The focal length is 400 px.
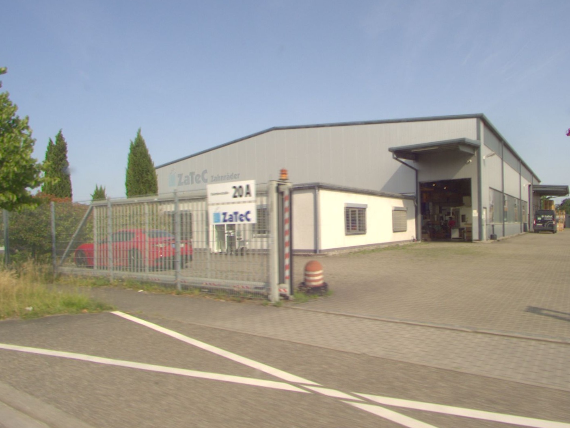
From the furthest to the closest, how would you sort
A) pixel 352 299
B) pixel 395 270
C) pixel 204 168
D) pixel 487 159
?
pixel 204 168 → pixel 487 159 → pixel 395 270 → pixel 352 299

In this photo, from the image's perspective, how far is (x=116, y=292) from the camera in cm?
897

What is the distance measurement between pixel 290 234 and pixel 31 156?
17.5 feet

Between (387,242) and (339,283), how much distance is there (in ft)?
45.9

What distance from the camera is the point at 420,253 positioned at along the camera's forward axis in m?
17.7

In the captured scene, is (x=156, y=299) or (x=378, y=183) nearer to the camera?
(x=156, y=299)

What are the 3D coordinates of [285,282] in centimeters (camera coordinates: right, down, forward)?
(3, 122, 737)

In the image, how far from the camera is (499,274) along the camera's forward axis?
34.0ft

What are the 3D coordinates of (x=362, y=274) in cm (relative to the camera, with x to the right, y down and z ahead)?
(220, 164, 1106)

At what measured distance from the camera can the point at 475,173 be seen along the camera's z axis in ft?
80.0

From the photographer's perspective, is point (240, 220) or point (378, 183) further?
point (378, 183)

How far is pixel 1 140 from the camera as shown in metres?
8.45

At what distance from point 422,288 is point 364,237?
12.0 m

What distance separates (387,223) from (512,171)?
20.2 m

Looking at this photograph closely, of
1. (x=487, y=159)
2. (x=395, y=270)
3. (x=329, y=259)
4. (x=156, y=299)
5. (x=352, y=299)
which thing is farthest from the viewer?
(x=487, y=159)

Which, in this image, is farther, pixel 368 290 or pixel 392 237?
pixel 392 237

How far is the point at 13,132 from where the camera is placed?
9073 millimetres

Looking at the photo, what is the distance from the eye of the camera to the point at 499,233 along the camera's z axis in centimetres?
2923

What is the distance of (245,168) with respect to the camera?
36.5m

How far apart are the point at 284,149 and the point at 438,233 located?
53.9 ft

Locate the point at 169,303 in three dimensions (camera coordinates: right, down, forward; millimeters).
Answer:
(-2083, 1582, 7431)

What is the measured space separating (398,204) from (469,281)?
15.1 meters

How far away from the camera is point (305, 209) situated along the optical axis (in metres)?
17.6
